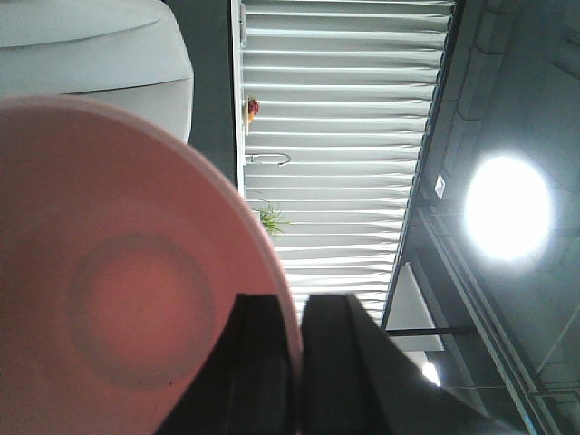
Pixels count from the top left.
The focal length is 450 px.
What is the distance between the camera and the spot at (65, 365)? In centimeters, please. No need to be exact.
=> 16 cm
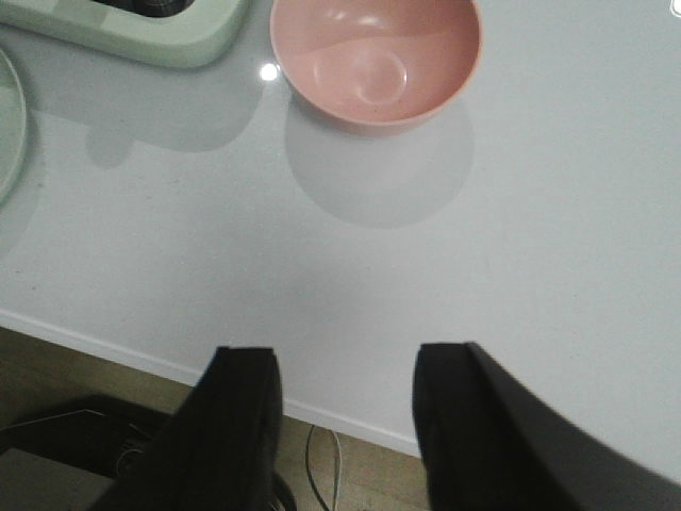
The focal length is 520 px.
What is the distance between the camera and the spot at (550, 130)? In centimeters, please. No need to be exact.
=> 39 cm
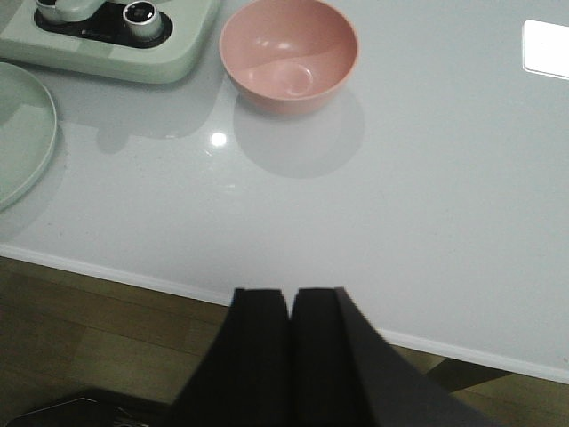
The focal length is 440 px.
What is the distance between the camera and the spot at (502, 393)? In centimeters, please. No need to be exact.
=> 107 cm
